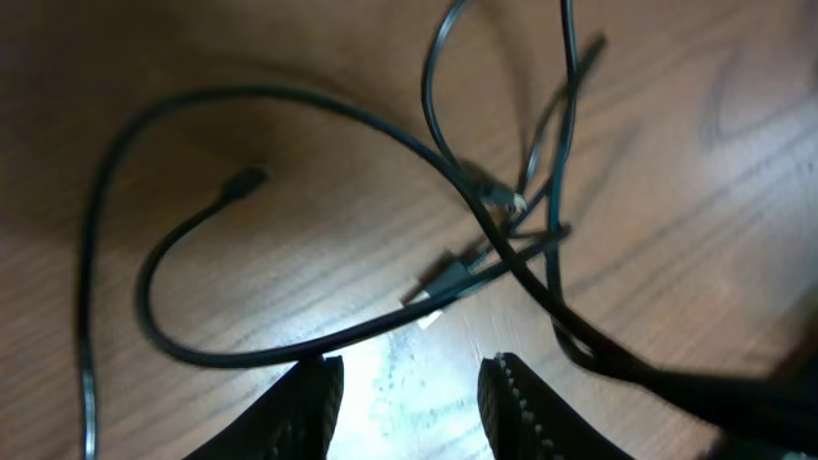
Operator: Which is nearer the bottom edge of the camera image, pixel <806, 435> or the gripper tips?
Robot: Pixel <806, 435>.
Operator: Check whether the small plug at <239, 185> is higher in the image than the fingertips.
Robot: Yes.
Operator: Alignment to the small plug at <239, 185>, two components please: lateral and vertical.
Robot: Left 0.068 m, up 0.016 m.
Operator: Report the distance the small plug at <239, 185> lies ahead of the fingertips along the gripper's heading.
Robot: About 0.084 m.
